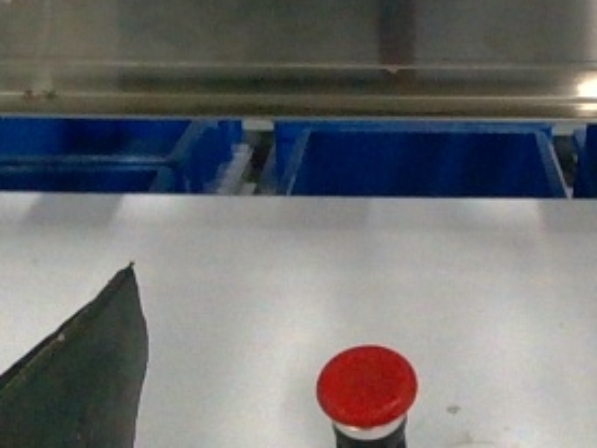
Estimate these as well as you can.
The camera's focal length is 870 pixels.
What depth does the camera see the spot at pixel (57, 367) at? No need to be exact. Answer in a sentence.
The spot at pixel (57, 367) sits about 9 cm away.

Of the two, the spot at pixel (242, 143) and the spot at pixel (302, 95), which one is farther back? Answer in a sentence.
That's the spot at pixel (242, 143).

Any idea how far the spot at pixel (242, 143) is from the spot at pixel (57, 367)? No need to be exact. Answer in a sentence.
The distance is about 120 cm.

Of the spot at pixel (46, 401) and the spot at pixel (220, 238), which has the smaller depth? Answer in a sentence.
That's the spot at pixel (46, 401).

